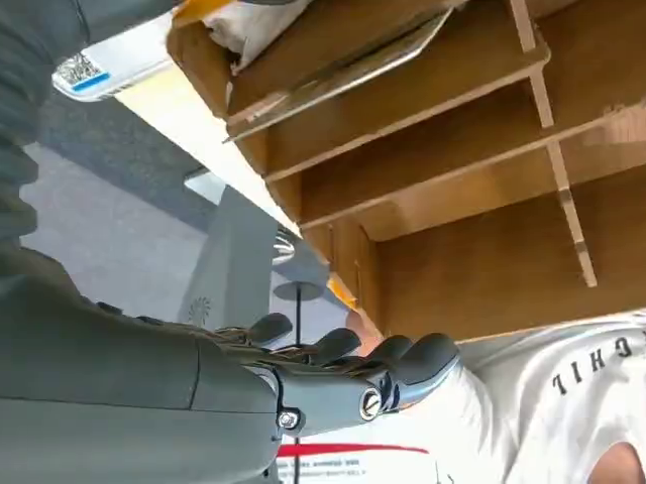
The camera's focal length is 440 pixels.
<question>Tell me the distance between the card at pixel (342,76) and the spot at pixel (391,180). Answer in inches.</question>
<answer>Around 2 inches</answer>
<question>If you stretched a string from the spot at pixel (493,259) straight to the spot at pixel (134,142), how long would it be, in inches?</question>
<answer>Around 56 inches</answer>
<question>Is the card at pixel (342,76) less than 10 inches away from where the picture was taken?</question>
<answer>Yes</answer>
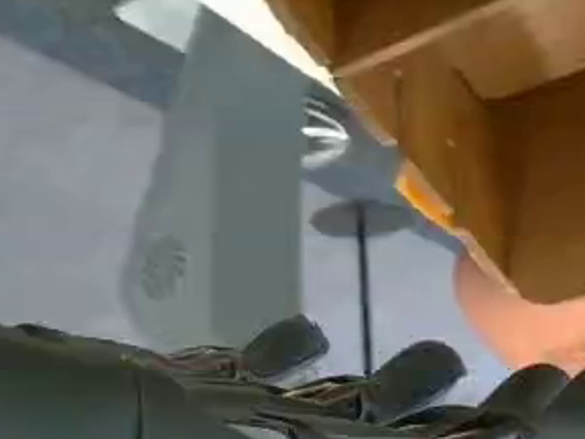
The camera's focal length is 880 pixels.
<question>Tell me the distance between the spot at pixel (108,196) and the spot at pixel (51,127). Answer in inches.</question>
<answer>Around 16 inches</answer>
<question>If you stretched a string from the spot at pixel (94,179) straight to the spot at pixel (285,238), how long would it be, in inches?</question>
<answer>Around 42 inches</answer>
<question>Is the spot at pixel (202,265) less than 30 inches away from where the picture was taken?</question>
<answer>No</answer>
